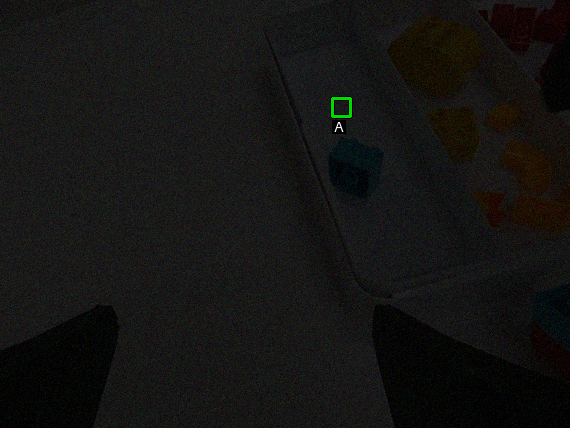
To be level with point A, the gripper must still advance 239 mm.
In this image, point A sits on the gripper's right.
